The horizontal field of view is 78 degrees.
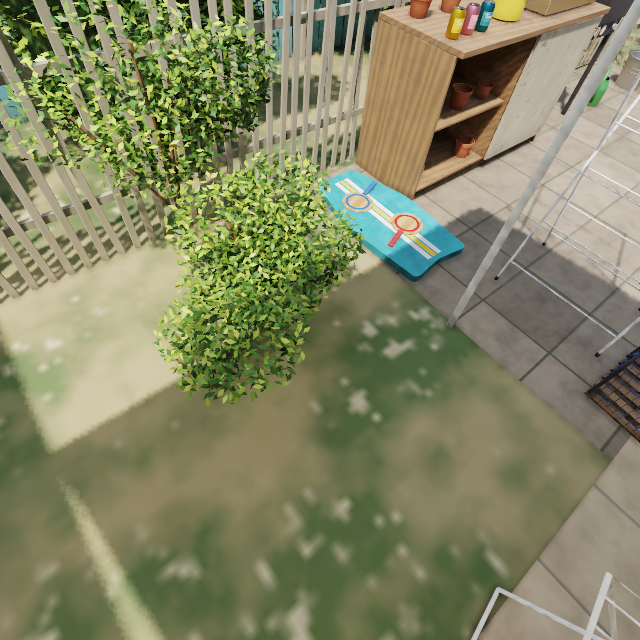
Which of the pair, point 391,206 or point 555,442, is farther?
point 391,206

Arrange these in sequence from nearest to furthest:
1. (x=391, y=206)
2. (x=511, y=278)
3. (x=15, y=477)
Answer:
(x=15, y=477) → (x=511, y=278) → (x=391, y=206)

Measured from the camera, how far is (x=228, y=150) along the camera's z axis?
2.059 meters

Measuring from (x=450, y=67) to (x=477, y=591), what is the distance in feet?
7.133

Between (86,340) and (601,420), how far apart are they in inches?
90.14

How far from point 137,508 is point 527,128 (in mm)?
3248

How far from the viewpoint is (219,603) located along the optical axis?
4.065 ft

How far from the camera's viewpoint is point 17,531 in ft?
4.304

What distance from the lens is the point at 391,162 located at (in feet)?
8.007

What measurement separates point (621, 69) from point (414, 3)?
353.5cm

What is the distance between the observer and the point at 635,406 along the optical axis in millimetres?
1752

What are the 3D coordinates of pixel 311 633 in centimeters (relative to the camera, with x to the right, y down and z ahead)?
(-2.6, 96.8, 121.2)

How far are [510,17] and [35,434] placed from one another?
2.930 meters

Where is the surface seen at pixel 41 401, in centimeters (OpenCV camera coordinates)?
(-111.8, 32.7, 157.6)

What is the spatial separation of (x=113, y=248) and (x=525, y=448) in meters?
2.194

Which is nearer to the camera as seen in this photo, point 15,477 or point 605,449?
point 15,477

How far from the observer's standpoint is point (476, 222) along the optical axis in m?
2.430

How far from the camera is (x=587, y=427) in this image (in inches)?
66.11

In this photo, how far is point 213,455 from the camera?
4.928ft

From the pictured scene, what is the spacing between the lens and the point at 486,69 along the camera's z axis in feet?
7.877

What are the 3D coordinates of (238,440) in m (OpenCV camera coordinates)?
(-0.320, 0.473, 1.542)

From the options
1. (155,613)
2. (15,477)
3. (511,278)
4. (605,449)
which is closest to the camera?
(155,613)
